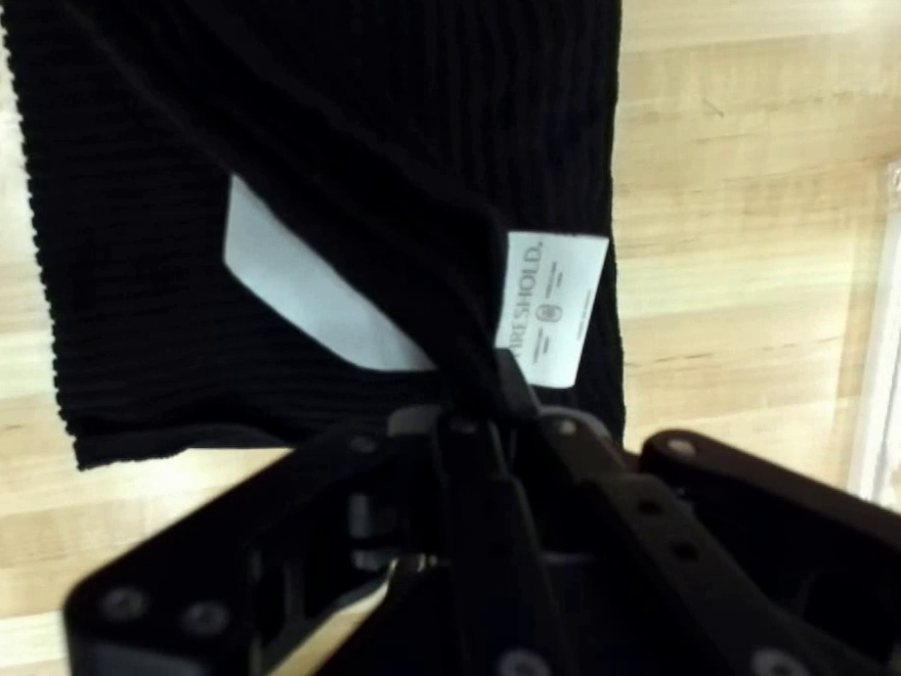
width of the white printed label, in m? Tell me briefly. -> Around 0.021 m across.
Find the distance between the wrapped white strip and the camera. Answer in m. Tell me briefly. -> Around 0.308 m.
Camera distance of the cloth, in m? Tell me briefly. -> Approximately 0.243 m.
